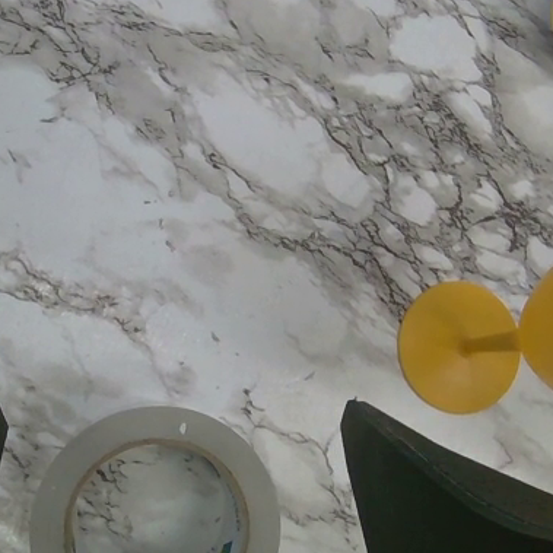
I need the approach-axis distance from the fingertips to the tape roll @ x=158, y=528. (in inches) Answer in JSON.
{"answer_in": 1.3}
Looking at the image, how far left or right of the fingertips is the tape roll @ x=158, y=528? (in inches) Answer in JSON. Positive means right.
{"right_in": -0.6}
